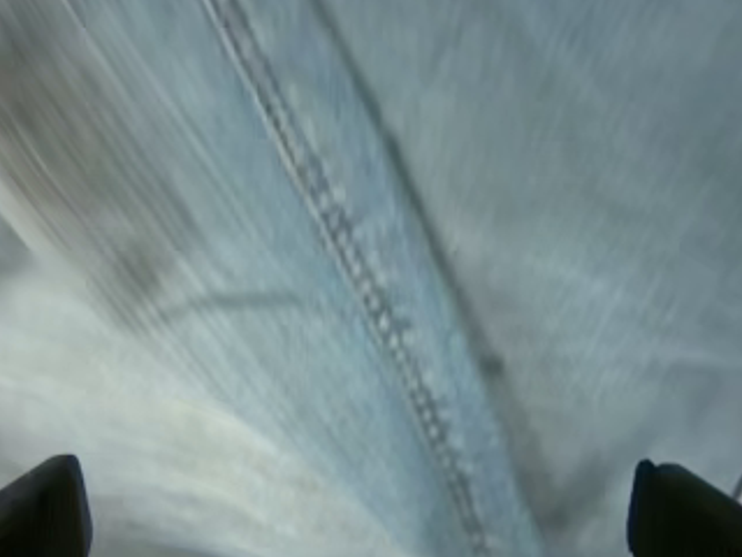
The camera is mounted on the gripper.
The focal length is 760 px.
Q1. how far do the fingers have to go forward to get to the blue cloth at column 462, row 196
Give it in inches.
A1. 4.4 in

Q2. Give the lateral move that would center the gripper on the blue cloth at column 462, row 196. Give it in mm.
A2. right by 22 mm

